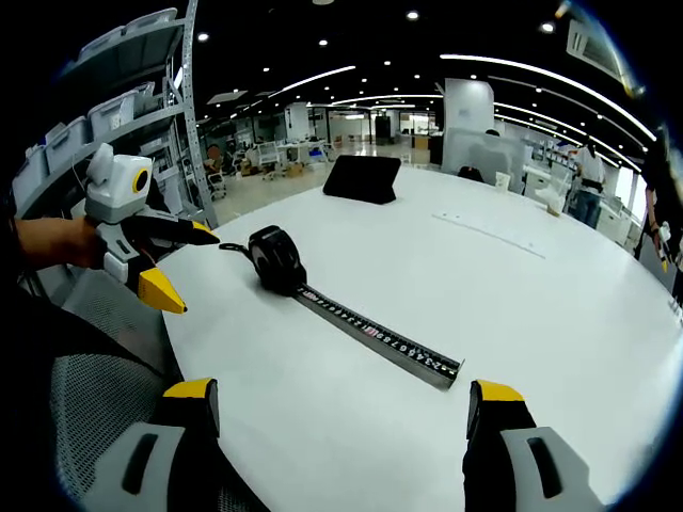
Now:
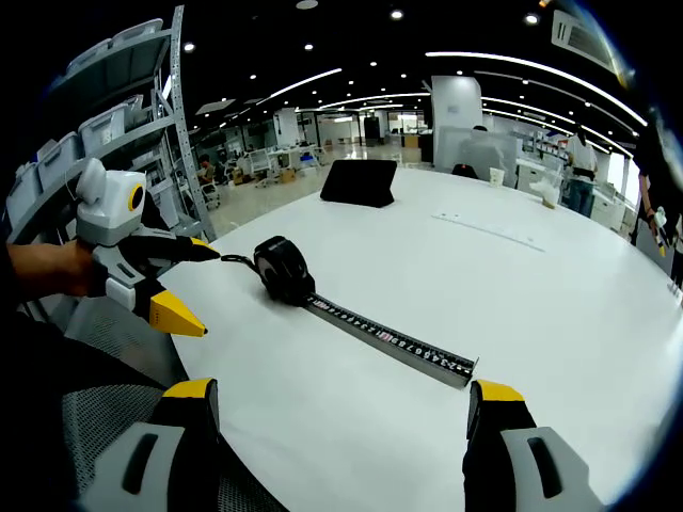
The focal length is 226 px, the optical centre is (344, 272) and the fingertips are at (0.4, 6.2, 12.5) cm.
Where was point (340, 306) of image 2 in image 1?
[329, 298]
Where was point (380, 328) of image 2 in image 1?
[366, 322]
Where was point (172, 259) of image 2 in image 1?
[173, 241]
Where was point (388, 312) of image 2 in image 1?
[380, 308]
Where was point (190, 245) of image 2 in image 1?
[191, 229]
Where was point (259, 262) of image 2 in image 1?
[253, 251]
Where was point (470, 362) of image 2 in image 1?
[455, 363]
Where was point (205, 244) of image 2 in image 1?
[206, 229]
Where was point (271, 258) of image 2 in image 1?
[264, 247]
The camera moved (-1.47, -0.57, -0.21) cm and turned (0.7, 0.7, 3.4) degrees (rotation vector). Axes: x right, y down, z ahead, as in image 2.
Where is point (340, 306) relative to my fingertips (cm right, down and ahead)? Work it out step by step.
Match in image 1: (329, 298)
Lens distortion: small
With the camera's turn undone = (329, 298) rotated by (-0.7, -0.7, -3.4) degrees = (328, 302)
Parallax in x = 328 - 340 = -12 px
Pixels from centre = 328 - 344 = -16 px
Depth = (focal length * move right - pixels from centre * move ahead) / parallax = (226 * (-1.47) - (-16) * (-0.21)) / (-12) = (-332.22 - 3.36) / (-12) = -335.58 / (-12) = 28.0 cm
Right of the camera = (x - centre x) * depth / focal length = (340 - 344) * 28.0 / 226 = -0.5 cm
Down from the camera = (y - centre y) * depth / focal length = (306 - 272) * 28.0 / 226 = 4.2 cm
Offset = (right, down, depth) - fingertips = (-0.5, 4.2, 28.0) - (0.4, 6.2, 12.5) = (-0.9, -2.0, 15.5) cm
Between the fingers? no
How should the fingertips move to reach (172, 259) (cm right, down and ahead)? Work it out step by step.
Match in image 1: (173, 241)
Lens distortion: too large to triangulate
Depth ≈ 21.6 cm
Right of the camera ≈ -20.8 cm
Down from the camera ≈ -1.5 cm
Offset = (right, down, depth) - fingertips = (-20.8, -1.5, 21.6) - (0.4, 6.2, 12.5) = (-21.2, -7.7, 9.1) cm
Between the fingers? no
